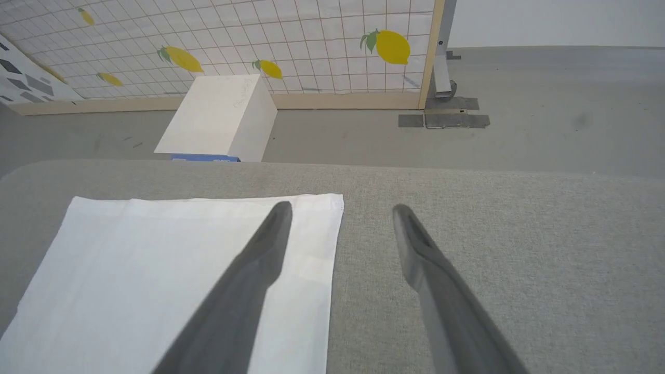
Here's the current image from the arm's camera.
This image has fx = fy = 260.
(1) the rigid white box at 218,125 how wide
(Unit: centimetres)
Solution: 27.4 cm.
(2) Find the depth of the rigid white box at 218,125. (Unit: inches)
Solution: 25.7 in.
